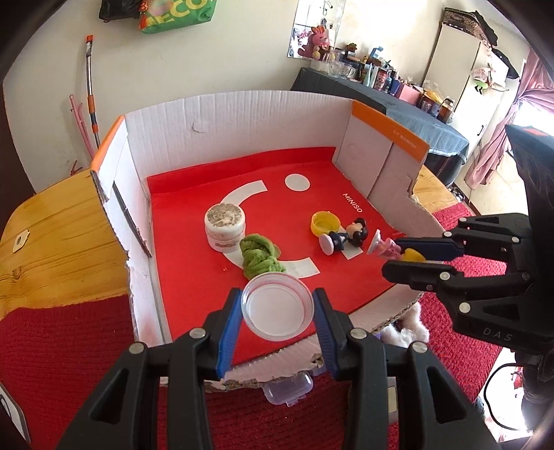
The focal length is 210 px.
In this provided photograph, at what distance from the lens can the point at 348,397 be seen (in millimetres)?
125

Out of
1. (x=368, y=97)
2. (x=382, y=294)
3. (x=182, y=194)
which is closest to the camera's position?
(x=382, y=294)

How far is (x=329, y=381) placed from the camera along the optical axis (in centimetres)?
13.3

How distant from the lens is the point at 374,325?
0.118 m

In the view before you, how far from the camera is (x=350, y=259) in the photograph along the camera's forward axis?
0.199 m

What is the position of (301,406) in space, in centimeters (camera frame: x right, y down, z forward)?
(1.7, 12.1, 11.8)

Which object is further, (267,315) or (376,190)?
(376,190)

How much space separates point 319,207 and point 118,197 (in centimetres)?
20.4

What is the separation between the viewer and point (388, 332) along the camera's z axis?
0.145 metres

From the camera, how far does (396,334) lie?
0.142m

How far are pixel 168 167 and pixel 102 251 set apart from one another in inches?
4.68

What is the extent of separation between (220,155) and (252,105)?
0.068 metres

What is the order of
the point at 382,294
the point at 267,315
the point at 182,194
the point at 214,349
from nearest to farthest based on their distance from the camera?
1. the point at 214,349
2. the point at 267,315
3. the point at 382,294
4. the point at 182,194

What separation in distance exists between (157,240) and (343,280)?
0.180 m

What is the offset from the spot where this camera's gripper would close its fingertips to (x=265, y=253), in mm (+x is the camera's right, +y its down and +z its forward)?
(-9, -24, 31)

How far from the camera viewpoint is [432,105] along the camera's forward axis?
93.9cm

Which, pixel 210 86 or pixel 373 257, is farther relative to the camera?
pixel 210 86

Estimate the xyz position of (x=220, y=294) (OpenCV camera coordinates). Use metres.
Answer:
(-0.045, 0.043, 0.161)

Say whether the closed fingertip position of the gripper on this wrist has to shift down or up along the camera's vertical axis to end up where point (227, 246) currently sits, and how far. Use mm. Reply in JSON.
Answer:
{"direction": "up", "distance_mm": 29}

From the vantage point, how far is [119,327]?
0.427 ft

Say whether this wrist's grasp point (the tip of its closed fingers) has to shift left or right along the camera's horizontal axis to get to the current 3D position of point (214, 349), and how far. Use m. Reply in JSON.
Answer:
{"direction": "left", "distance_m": 0.024}

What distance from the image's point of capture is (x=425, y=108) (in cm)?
97.5

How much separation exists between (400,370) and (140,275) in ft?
0.548

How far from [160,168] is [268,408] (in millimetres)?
246

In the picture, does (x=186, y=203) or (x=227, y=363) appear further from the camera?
(x=186, y=203)

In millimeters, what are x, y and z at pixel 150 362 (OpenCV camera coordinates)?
(-49, 47, 61)

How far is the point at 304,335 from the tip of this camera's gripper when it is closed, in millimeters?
43
